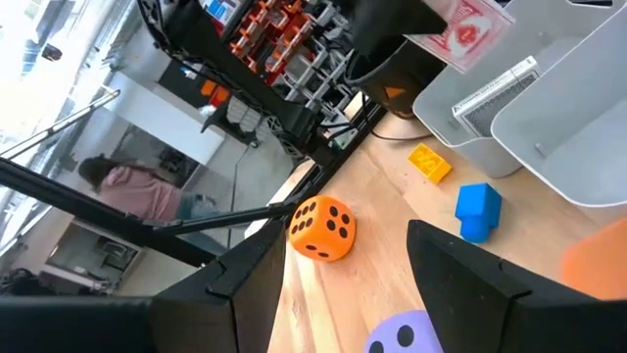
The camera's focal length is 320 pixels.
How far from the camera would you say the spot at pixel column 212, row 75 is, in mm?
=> Approximately 528 millimetres
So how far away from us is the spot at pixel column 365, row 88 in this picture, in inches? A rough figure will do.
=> Approximately 19 inches
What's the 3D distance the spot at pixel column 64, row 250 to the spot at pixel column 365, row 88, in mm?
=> Approximately 5655 millimetres
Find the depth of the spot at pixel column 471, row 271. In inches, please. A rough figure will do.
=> Approximately 3 inches
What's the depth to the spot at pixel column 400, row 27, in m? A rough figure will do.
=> Approximately 0.30 metres
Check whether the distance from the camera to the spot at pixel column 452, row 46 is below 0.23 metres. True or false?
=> False
